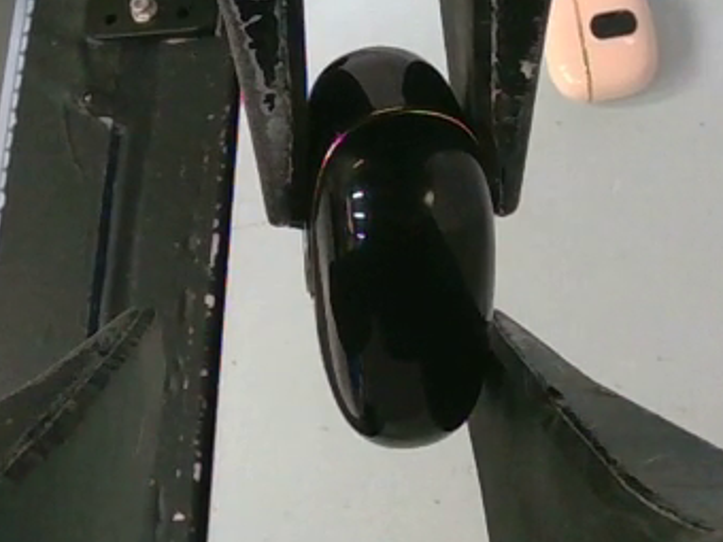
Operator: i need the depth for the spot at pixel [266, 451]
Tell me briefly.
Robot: Roughly 0.400 metres from the viewpoint.
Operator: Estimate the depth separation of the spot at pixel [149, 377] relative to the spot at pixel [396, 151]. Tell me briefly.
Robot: Roughly 0.026 metres farther from the camera.
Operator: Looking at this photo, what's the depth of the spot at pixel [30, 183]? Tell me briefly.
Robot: Roughly 0.451 metres.
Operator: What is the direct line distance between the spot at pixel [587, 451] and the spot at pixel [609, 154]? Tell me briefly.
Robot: About 0.322 metres apart.
